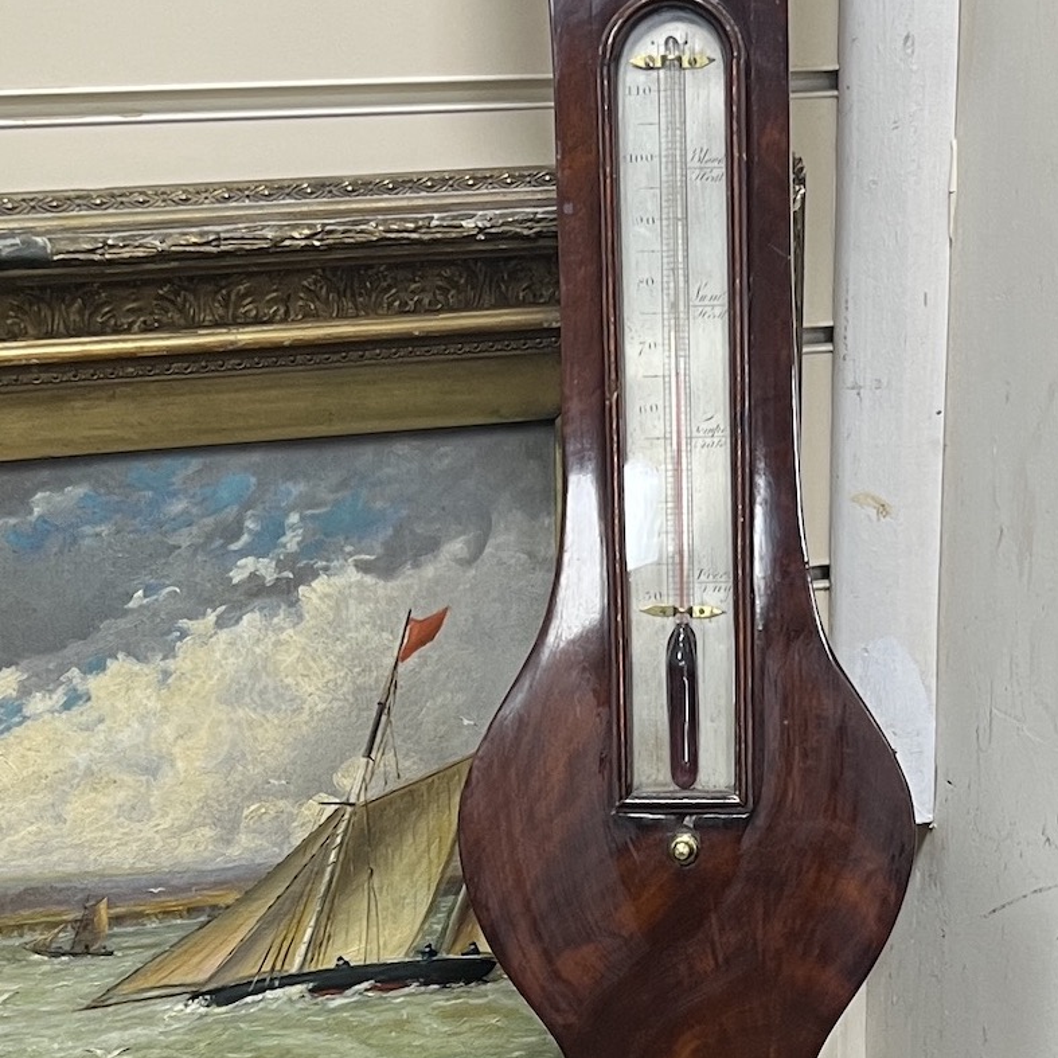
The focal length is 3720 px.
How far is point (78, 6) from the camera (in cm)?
135.4
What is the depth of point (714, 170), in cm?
122.0
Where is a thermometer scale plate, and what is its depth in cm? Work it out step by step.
Pixel: (678, 410)
Opposite edges: (671, 3), (678, 803)
Span in the image = √((678 − 671)² + (803 − 3)²) = 800 px
True span ≈ 26.5 cm
Distance from the camera = focal length × true span / span in the image = 3720 × 26.5 / 800 = 123.2 cm
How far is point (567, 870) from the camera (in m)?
1.24
